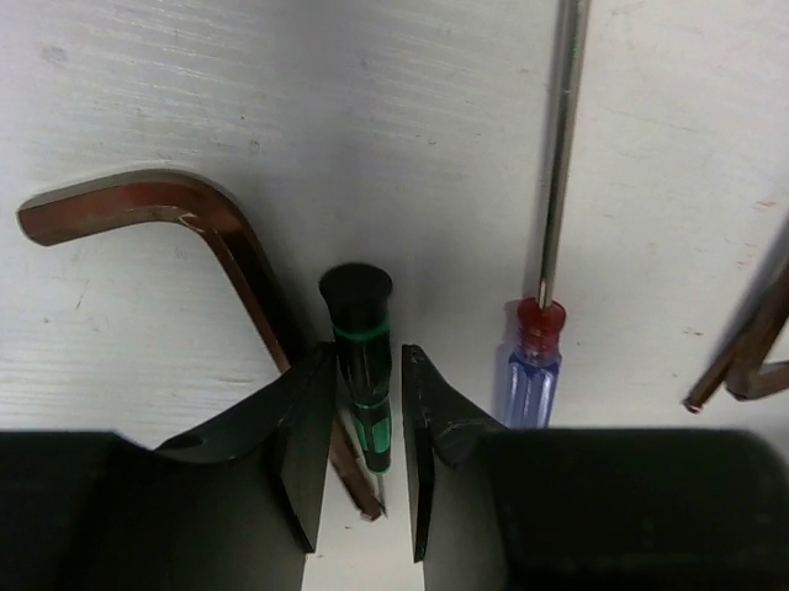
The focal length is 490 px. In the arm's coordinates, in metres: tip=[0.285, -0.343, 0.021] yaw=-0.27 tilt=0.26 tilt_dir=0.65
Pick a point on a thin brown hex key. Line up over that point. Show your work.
Thin brown hex key: at (125, 200)
Spot straight below the gripper: (367, 354)
Error right in the image: about -0.054 m
Error up in the image: about 0.057 m
Image right, in the arm's axes = (cos(yaw), sin(yaw)) = (cos(-0.27), sin(-0.27)) = (0.964, -0.267)
Image up, in the arm's axes = (-sin(yaw), cos(yaw)) = (0.267, 0.964)
Move = error right * image right + error up * image up = -0.054 * (0.964, -0.267) + 0.057 * (0.267, 0.964) = (-0.037, 0.069) m
Goal = tip + move = (0.285, -0.343) + (-0.037, 0.069) = (0.248, -0.274) m
Distance to move = sqrt((-0.037)^2 + 0.069^2) = 0.078 m
Lined up before moving (within 0.02 m)? 0.078 >= 0.02, so no
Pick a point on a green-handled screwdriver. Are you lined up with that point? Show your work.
Green-handled screwdriver: at (354, 288)
Spot straight below the gripper: (367, 354)
Error right in the image: about -0.003 m
Error up in the image: about 0.028 m
Image right, in the arm's axes = (cos(yaw), sin(yaw)) = (cos(-0.27), sin(-0.27)) = (0.964, -0.267)
Image up, in the arm's axes = (-sin(yaw), cos(yaw)) = (0.267, 0.964)
Move = error right * image right + error up * image up = -0.003 * (0.964, -0.267) + 0.028 * (0.267, 0.964) = (0.005, 0.028) m
Goal = tip + move = (0.285, -0.343) + (0.005, 0.028) = (0.290, -0.315) m
Distance to move = sqrt(0.005^2 + 0.028^2) = 0.028 m
Lined up (within 0.02 m)? 0.028 >= 0.02, so no
